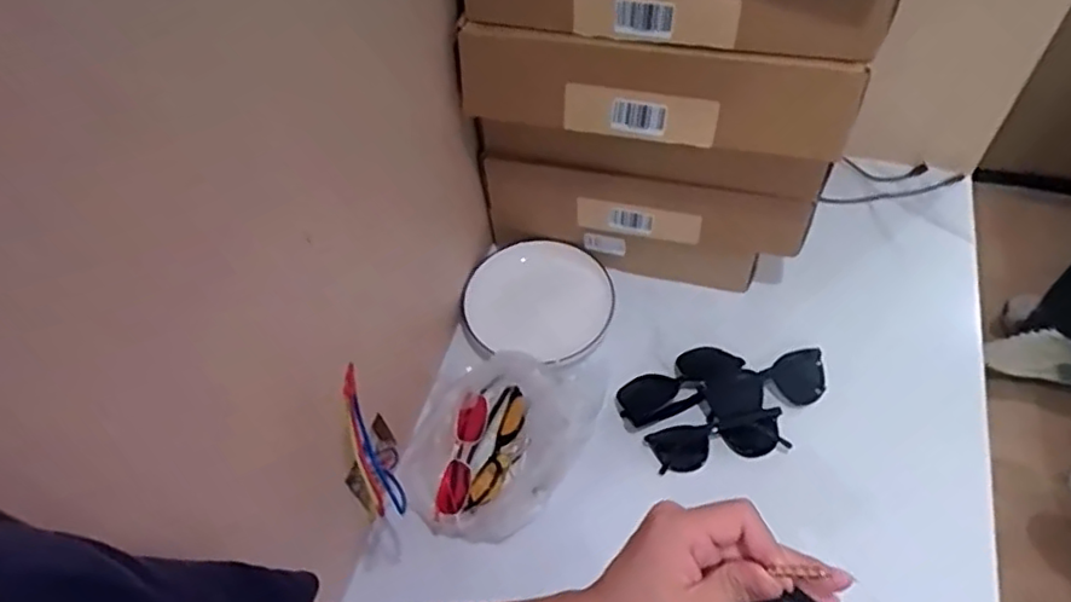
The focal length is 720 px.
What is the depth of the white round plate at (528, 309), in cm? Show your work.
Opposite edges: (461, 301), (615, 301)
Physical size ≈ 18.5 cm
Size in the image = 615 − 461 = 154 px
Distance from the camera = focal length × physical size ÷ size in the image = 720 × 18.5 ÷ 154 = 86.5 cm
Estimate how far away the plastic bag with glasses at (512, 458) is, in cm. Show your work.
Opposite edges: (542, 363), (432, 533)
Physical size ≈ 20.6 cm
Size in the image = √((542 − 432)² + (533 − 363)²) = 202 px
Distance from the camera = focal length × physical size ÷ size in the image = 720 × 20.6 ÷ 202 = 73.4 cm
